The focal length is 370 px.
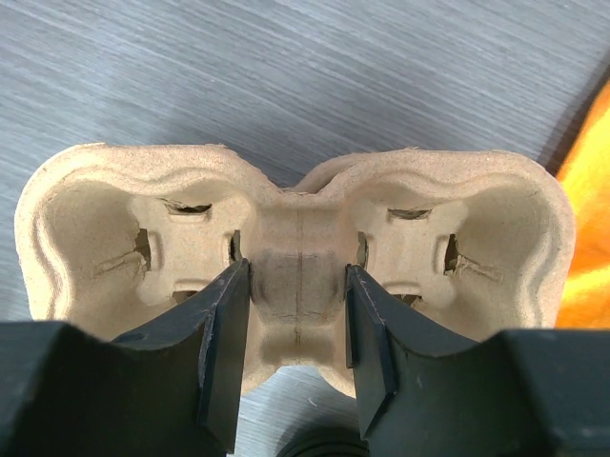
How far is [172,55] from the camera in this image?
0.737ft

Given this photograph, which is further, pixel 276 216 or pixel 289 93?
pixel 289 93

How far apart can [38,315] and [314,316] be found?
0.353ft

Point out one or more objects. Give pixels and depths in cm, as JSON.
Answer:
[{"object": "carrier", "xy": [105, 208], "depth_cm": 15.9}]

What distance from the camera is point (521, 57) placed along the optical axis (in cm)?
22.8

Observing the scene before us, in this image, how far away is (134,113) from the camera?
231 millimetres

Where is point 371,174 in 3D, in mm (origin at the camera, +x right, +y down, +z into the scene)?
(23, -19, 134)

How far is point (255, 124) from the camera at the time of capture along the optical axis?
234 mm

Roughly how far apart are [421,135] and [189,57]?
15.2cm

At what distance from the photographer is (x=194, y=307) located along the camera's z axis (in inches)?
3.78

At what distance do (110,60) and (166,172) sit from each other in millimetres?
142

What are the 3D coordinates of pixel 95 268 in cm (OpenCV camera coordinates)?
(-9.0, 1.7, 15.8)

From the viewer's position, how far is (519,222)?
151 millimetres

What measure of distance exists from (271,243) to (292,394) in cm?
17.8

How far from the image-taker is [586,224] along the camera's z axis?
22.5cm

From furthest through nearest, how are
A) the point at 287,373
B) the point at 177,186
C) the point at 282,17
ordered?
the point at 287,373 > the point at 282,17 > the point at 177,186

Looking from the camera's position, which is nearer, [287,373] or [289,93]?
[289,93]

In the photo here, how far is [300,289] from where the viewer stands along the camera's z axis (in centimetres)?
14.2
